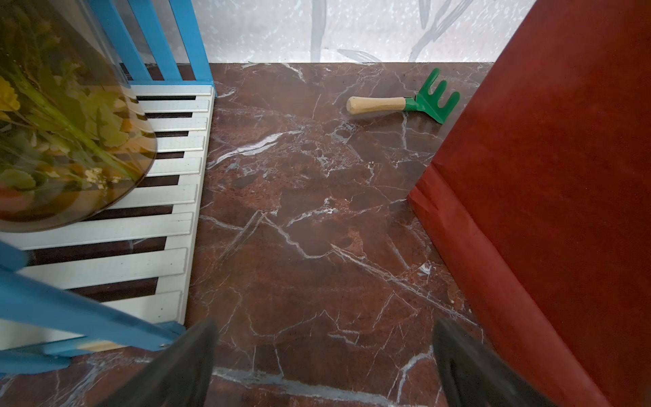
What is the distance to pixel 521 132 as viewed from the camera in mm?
129

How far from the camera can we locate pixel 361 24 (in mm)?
404

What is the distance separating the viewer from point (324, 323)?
7.21 inches

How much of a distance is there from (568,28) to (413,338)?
198mm

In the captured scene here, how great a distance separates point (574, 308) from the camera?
0.124 metres

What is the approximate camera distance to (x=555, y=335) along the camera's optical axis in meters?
0.137

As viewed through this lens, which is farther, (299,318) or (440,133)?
(440,133)

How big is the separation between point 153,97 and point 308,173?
0.213 m

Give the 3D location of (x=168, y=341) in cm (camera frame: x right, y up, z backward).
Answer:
(-10.2, -8.5, -14.9)

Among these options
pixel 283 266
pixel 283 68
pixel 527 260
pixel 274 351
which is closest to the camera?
pixel 527 260

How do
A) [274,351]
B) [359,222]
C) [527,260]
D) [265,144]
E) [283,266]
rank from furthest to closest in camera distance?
[265,144]
[359,222]
[283,266]
[274,351]
[527,260]

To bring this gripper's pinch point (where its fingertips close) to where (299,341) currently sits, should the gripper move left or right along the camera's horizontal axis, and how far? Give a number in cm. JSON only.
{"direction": "left", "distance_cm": 1.9}

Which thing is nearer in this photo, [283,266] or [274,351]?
[274,351]

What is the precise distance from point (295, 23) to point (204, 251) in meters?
0.371

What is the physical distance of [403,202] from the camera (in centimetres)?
25.7

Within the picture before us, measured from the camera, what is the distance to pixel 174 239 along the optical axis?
19.0cm

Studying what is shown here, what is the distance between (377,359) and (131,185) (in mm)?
251

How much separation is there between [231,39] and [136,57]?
15.7cm

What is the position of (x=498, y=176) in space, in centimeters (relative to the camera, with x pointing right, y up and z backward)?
(11.3, 1.6, -14.7)

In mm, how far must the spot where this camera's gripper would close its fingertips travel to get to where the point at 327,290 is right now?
104

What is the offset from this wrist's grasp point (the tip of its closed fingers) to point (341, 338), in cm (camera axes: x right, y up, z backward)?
(1.4, -5.0, -8.4)

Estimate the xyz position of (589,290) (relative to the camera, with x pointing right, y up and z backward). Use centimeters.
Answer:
(13.6, -4.2, -11.7)

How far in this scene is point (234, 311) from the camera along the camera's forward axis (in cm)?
18.1

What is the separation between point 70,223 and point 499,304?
0.340 meters

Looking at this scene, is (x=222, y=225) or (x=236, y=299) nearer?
(x=236, y=299)

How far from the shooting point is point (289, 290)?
19.4 cm

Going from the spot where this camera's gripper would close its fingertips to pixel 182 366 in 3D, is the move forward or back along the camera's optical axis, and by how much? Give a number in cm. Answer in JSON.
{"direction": "back", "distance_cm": 2.1}
